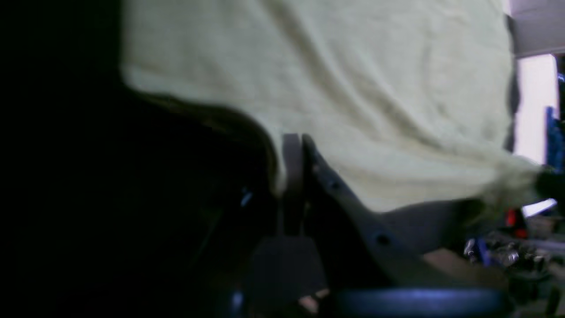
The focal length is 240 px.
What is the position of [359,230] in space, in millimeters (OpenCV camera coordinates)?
(19, 18, 64)

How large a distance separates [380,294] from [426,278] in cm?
1.7

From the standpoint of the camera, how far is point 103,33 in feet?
0.365

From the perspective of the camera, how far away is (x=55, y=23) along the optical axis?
10.4 centimetres

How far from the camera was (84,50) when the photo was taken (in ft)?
0.359

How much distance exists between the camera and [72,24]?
107 mm

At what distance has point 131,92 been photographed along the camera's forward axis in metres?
0.112

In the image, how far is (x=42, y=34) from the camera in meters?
0.101

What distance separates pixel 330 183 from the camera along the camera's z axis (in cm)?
8.3

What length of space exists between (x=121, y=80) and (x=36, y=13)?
4.2 centimetres

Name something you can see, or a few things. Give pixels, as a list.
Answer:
- T-shirt [352, 88]

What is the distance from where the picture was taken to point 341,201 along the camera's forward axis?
75mm

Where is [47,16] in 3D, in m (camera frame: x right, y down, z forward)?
(-0.105, -0.063, 0.102)

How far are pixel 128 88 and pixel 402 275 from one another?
13.0cm
